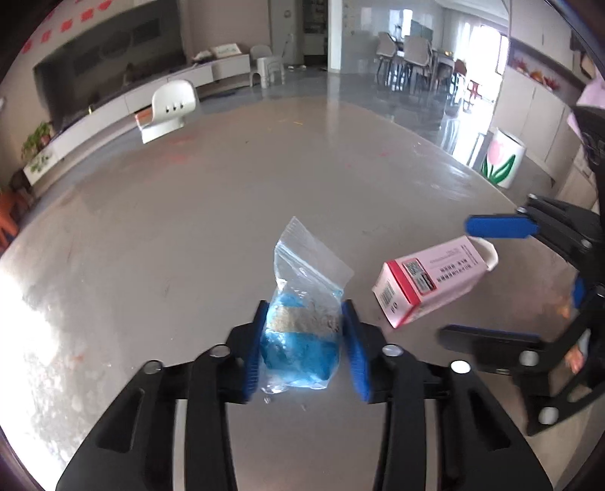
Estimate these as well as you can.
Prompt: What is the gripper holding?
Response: It is holding a clear plastic bag with something blue and white inside.

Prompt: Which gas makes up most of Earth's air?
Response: Nitrogen makes up most of Earth's air.

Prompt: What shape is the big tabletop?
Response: Round

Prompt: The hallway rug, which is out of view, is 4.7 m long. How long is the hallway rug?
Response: 4.7 m

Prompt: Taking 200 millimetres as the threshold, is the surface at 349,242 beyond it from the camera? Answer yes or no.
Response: No.

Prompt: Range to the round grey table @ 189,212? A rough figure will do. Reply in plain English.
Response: Looking through the camera, the round grey table @ 189,212 is about 176 millimetres away.

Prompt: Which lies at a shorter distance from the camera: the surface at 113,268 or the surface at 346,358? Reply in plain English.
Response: In the depth comparison of the surface at 113,268 and the surface at 346,358, the closer one is the surface at 346,358.

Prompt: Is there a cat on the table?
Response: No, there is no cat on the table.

